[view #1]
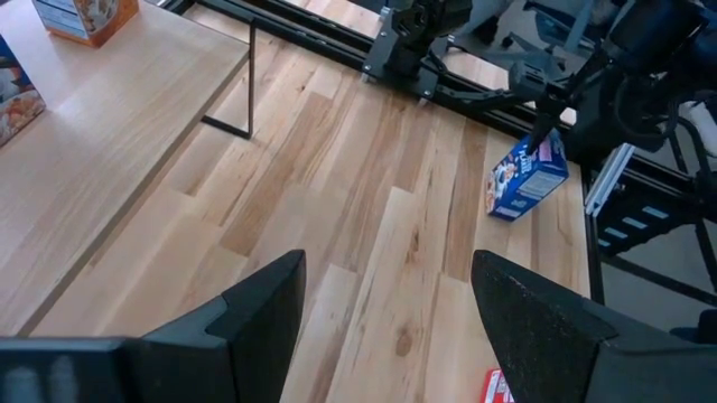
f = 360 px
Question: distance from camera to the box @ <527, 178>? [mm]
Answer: ~457mm

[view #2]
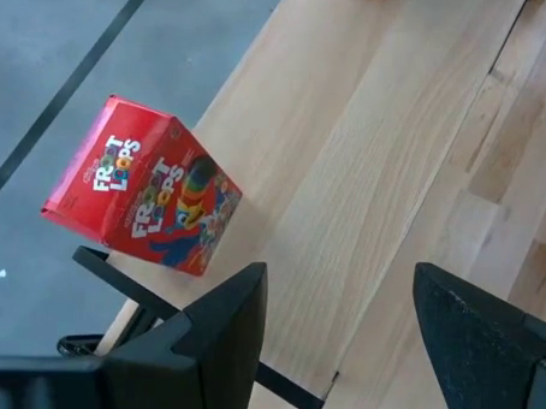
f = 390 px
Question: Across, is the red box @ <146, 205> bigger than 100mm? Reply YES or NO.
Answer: NO

